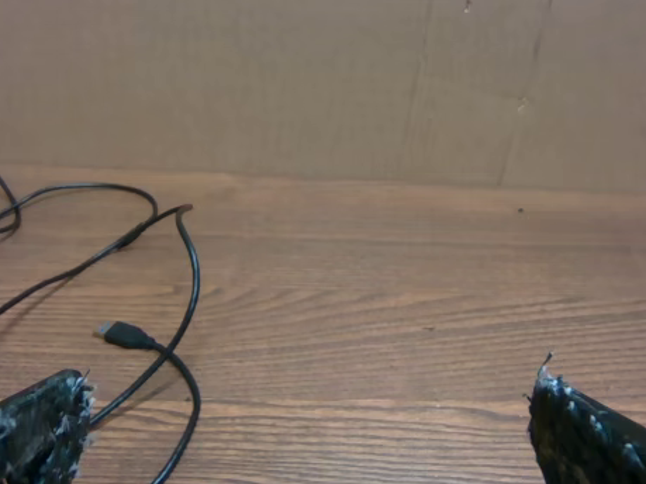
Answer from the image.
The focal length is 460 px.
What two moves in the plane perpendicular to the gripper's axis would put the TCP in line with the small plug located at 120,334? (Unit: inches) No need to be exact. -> left by 6 inches; down by 5 inches
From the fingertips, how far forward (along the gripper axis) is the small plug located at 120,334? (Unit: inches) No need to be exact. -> 8 inches
